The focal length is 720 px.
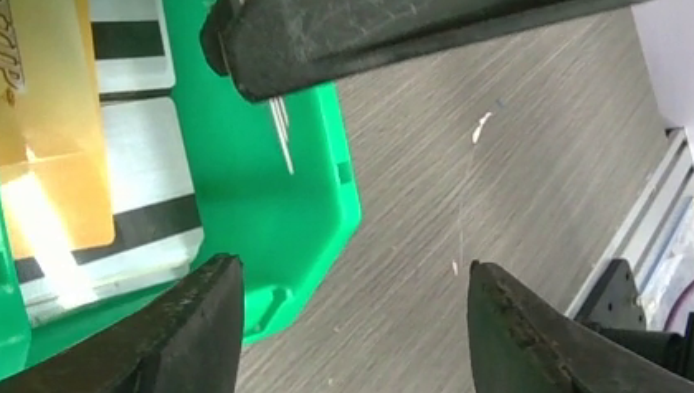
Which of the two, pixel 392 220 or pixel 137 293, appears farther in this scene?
pixel 392 220

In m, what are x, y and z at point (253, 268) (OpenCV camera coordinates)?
(-0.033, 0.026, 0.260)

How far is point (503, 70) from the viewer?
1.510 feet

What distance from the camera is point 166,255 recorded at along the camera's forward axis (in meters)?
0.251

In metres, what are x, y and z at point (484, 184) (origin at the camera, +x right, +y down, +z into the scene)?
(0.085, -0.008, 0.435)

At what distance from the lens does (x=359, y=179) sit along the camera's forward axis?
354mm

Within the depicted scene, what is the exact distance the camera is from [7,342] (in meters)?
0.155

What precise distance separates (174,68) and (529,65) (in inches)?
11.78

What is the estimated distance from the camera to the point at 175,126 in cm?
25.7

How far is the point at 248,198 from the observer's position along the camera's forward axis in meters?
0.258

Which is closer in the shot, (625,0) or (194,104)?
(625,0)

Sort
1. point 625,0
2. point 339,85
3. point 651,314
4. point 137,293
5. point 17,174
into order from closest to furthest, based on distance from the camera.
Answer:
point 625,0, point 17,174, point 137,293, point 339,85, point 651,314

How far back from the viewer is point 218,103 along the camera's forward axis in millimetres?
255

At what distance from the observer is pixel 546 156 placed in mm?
493

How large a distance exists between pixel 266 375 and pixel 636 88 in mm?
462

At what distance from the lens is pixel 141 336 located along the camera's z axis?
0.326 feet

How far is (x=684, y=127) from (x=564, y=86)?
241mm

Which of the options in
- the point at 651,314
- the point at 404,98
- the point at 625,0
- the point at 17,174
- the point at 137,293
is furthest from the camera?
the point at 651,314

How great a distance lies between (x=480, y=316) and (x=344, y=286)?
0.694 feet

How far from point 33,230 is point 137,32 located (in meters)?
0.077

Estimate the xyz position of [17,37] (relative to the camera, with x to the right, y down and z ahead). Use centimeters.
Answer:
(-9.9, -4.8, 21.5)

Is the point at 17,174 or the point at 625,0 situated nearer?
the point at 625,0

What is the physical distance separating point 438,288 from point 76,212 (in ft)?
0.725
